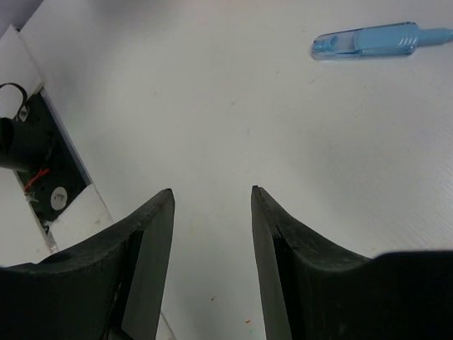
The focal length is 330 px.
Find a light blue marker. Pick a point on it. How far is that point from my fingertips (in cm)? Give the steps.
Where the fingertips would meet: pixel (212, 196), depth ≈ 14.9 cm
Light blue marker: pixel (396, 39), depth ≈ 26.3 cm
Ahead = object depth - fingertip depth = 26.3 - 14.9 = 11.4 cm
Right of the fingertips ≈ 14.5 cm
Down from the fingertips ≈ -11.1 cm
Straight-line distance = sqrt(ahead^2 + right^2 + down^2) = sqrt(11.4^2 + 14.5^2 + (-11.1)^2) = 21.5 cm
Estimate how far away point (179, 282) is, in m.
0.317
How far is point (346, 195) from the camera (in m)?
0.266
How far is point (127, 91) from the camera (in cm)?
41.2
